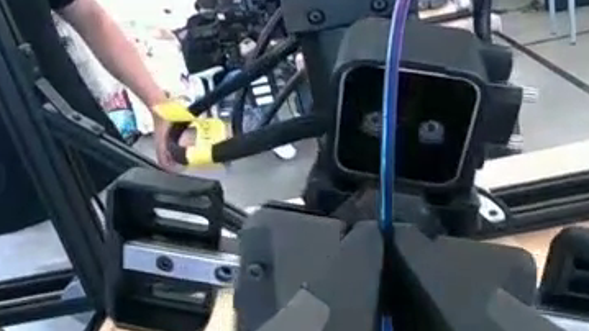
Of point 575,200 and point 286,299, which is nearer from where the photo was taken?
point 286,299

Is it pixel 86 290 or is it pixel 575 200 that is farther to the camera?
pixel 86 290

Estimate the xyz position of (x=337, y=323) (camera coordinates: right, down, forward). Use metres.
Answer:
(0.005, 0.019, 0.065)

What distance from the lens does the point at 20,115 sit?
1.772 ft

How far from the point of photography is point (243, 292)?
164 millimetres

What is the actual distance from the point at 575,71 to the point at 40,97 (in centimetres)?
390.0

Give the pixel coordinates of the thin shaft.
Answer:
(389, 108)

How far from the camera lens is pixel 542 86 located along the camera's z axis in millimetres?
3584

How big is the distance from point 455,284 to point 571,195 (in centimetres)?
56.2

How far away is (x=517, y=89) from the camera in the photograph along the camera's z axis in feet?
0.539

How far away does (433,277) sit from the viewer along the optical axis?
78mm

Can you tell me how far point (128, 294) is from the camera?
19.5 cm

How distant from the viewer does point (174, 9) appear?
13.487ft

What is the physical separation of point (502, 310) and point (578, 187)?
58.6 centimetres

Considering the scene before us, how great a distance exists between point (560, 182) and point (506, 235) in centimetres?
9.9

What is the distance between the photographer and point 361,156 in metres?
0.189

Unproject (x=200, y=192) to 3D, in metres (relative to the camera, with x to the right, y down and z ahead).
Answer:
(-0.031, 0.009, 0.182)
